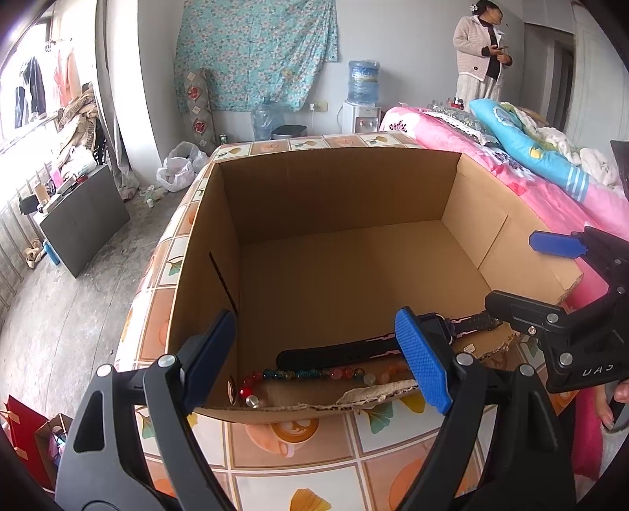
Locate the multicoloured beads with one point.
[306, 373]
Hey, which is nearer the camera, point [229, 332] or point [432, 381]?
point [432, 381]
